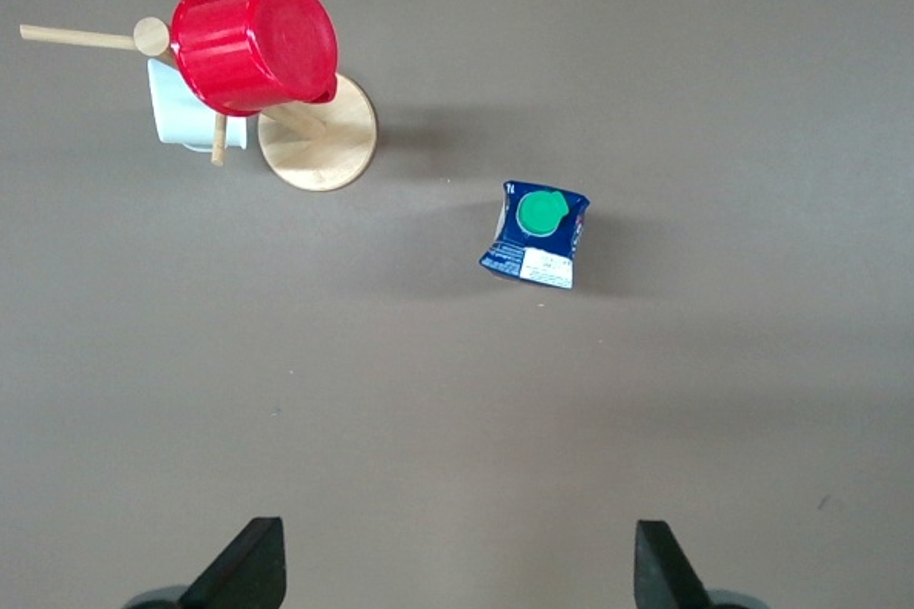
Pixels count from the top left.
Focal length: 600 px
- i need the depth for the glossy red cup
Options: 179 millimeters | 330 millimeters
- 330 millimeters
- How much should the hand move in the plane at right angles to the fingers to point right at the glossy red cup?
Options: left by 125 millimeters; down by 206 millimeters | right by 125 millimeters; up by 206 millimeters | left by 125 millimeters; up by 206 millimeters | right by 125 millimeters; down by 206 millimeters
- left by 125 millimeters; up by 206 millimeters
